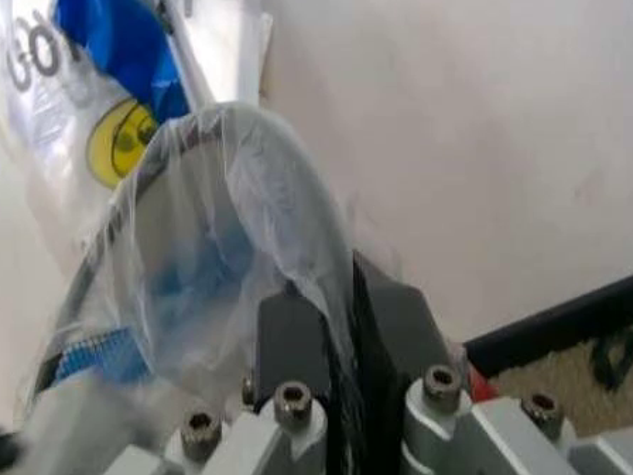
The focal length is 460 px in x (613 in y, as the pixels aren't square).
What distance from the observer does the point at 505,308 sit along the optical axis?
53.4cm

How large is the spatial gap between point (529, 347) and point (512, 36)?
0.883 feet

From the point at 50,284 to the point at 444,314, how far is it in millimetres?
452

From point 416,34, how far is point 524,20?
0.093m

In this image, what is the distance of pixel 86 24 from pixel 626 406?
0.576 meters

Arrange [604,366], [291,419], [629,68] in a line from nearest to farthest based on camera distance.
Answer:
1. [291,419]
2. [629,68]
3. [604,366]

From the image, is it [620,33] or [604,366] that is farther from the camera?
[604,366]

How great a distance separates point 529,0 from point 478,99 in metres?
0.070

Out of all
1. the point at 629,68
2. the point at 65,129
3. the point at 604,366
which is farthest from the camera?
the point at 604,366

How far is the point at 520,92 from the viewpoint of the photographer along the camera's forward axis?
1.454 feet

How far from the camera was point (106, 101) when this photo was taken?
0.379m

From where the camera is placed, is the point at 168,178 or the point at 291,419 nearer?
the point at 291,419

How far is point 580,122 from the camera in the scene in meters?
0.457

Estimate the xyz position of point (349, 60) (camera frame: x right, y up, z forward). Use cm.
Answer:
(2.9, 11.9, 42.6)

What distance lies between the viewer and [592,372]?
1.713 feet

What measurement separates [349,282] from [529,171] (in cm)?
40.9

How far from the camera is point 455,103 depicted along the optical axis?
445mm

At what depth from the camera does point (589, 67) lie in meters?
0.437

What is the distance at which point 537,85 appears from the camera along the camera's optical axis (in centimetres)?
44.2

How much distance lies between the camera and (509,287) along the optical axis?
52.3 centimetres

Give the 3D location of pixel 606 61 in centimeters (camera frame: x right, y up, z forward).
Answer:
(25.7, 11.6, 43.7)

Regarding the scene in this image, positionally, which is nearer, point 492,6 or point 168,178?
point 168,178

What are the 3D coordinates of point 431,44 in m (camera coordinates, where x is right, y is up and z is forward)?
(0.101, 0.127, 0.424)
